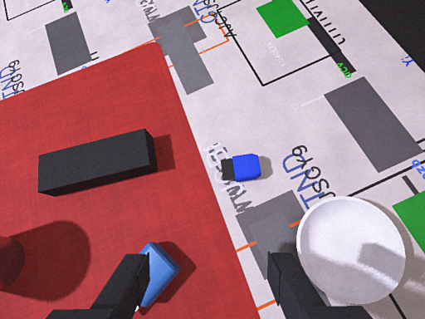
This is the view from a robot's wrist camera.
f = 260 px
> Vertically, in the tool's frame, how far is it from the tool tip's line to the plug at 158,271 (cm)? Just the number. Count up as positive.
-5.1
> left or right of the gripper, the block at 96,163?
left
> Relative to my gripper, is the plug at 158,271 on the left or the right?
left
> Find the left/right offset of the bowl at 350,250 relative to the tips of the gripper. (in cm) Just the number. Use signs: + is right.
13.4
